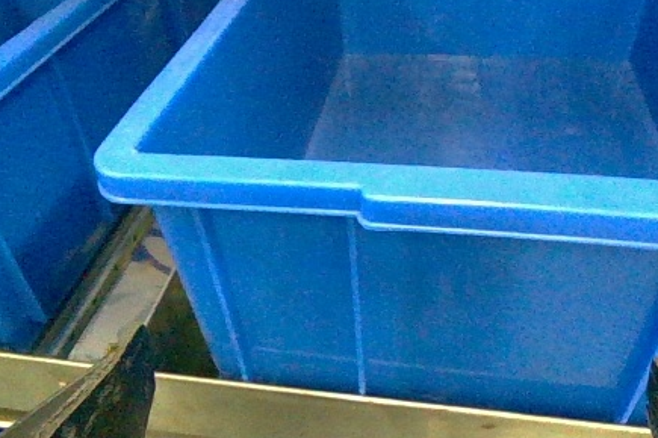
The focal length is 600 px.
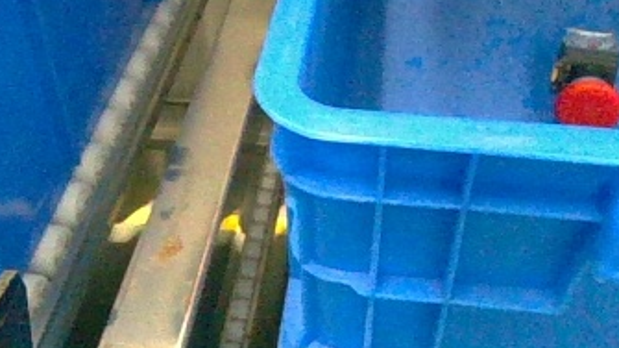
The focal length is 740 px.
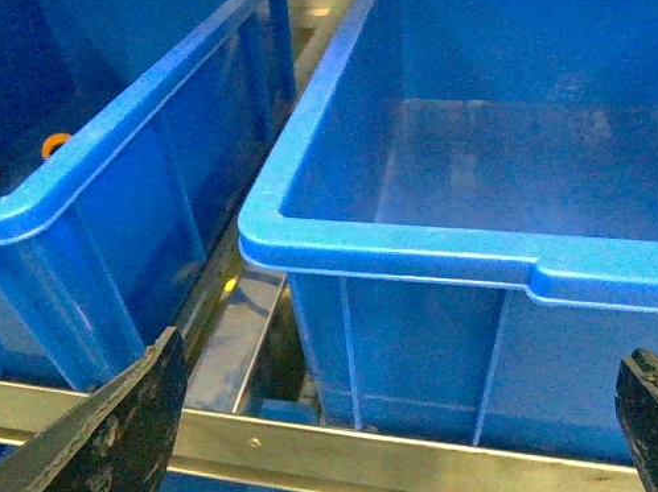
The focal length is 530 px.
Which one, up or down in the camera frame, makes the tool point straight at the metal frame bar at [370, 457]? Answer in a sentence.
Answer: To point straight at the metal frame bar at [370, 457], the robot's hand shifts in its camera picture down.
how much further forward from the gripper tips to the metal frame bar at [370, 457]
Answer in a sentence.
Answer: The gripper's remaining advance to be level with the metal frame bar at [370, 457] is 12.8 cm.
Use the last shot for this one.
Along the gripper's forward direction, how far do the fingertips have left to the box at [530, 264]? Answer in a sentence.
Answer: Only counting the approach direction, the box at [530, 264] is forward of the fingertip plane by 8.0 cm.
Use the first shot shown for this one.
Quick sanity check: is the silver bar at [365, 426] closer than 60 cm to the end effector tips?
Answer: Yes.
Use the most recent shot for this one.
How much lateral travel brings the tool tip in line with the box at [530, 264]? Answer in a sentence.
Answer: The left-right offset of the box at [530, 264] with respect to the end effector is 5.2 cm right.
